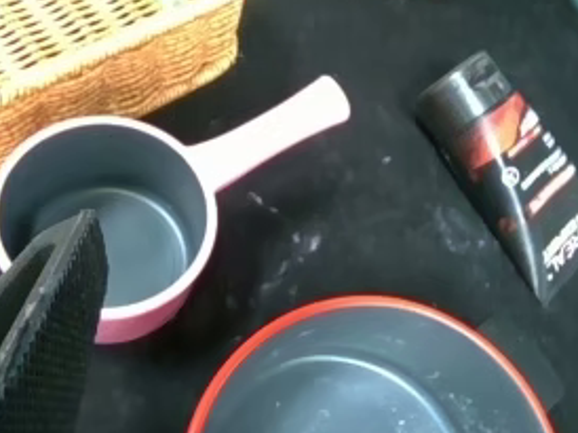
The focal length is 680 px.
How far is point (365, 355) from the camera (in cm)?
31.3
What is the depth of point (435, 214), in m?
0.368
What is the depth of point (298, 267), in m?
0.336
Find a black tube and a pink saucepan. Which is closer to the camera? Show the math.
Black tube: at (513, 167), depth: about 35.2 cm
Pink saucepan: at (106, 165), depth: about 31.0 cm
Compare the depths: 31.0 < 35.2
Closer: pink saucepan
